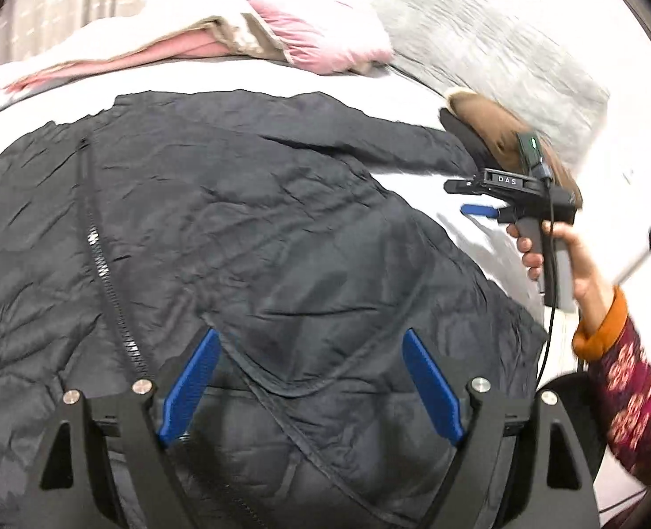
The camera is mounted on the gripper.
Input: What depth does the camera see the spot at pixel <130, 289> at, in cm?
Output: 15.0
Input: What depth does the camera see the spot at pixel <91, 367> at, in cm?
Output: 10.7
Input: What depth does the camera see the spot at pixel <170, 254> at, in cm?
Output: 17.5
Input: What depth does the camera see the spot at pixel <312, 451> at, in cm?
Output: 13.4
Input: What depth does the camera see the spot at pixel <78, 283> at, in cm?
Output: 13.2
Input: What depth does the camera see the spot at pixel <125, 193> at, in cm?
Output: 18.8
